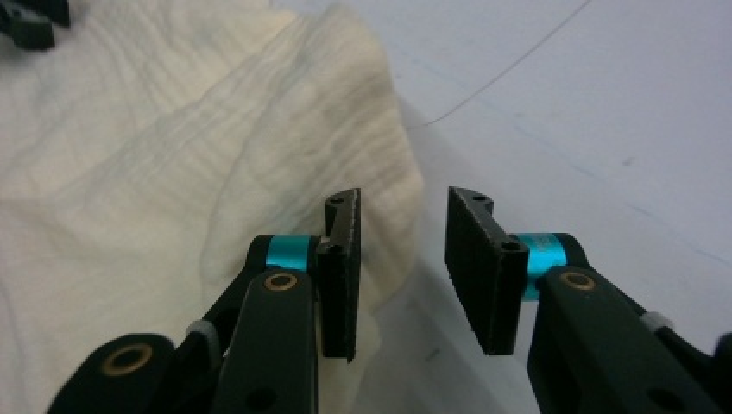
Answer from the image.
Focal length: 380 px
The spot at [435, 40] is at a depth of 16.0 cm.
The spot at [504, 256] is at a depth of 6.9 cm.
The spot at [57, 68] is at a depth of 19.5 cm.
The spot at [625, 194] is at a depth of 11.6 cm.
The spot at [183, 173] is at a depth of 14.3 cm.
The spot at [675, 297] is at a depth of 10.1 cm.
